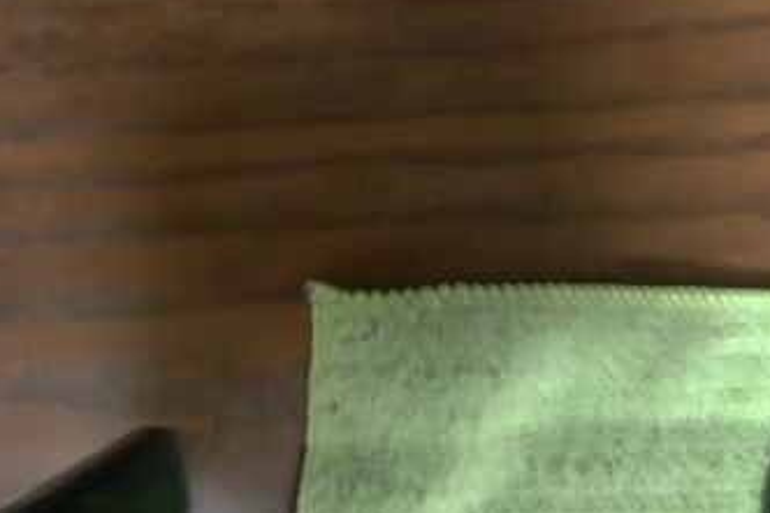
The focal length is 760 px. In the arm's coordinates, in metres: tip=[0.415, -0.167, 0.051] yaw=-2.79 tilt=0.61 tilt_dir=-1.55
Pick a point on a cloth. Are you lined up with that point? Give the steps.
Cloth: at (548, 421)
Where the gripper would land if lowered vertically: (398, 402)
Gap right in the picture ≈ 0.031 m
Gap up in the picture ≈ -0.005 m
Picture right, in the arm's axes = (cos(yaw), sin(yaw)) = (cos(-2.79), sin(-2.79)) = (-0.939, -0.344)
Picture up, in the arm's axes = (-sin(yaw), cos(yaw)) = (0.344, -0.939)
Move = gap right × picture right + gap up × picture up = 0.031 × (-0.939, -0.344) + (-0.005) × (0.344, -0.939) = (-0.031, -0.006) m
New position = tip + move = (0.415, -0.167) + (-0.031, -0.006) = (0.384, -0.173) m
Distance to move = √((-0.031)² + (-0.006)²) = 0.032 m
Lined up (within 0.02 m)? 0.032 ≥ 0.02, so no
